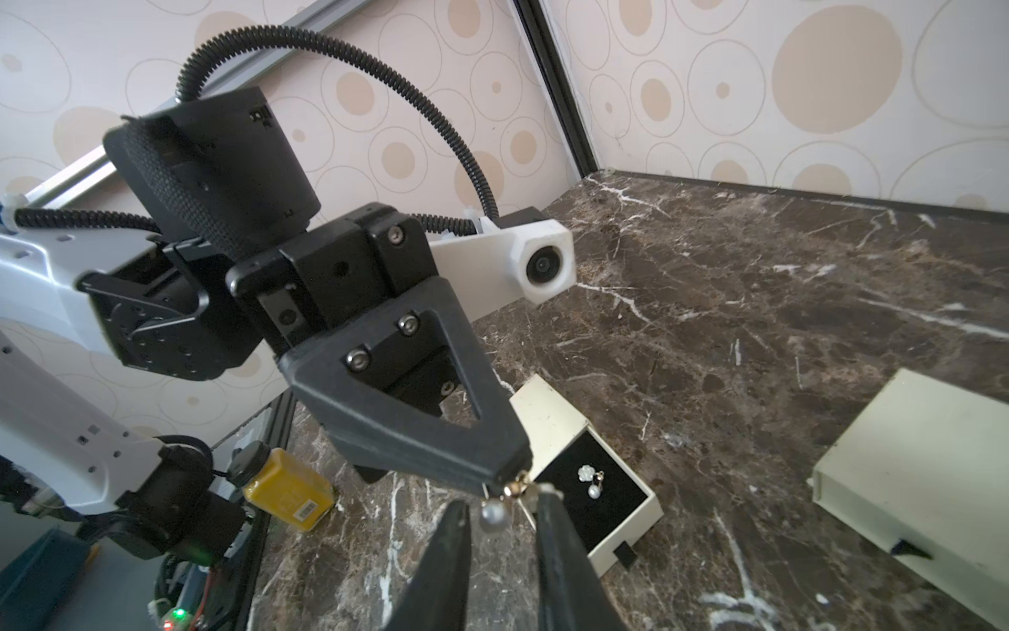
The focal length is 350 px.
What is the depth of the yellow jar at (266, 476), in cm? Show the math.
Actual size ≈ 11.1 cm
Edges: (235, 455), (323, 515)
Apparent size = √((323 - 235)² + (515 - 455)²) = 107 px
Depth = focal length × actual size / apparent size = 350 × 11.1 / 107 = 36.3 cm
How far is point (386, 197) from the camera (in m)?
0.65
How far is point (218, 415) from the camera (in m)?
0.69
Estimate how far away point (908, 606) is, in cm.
16.4
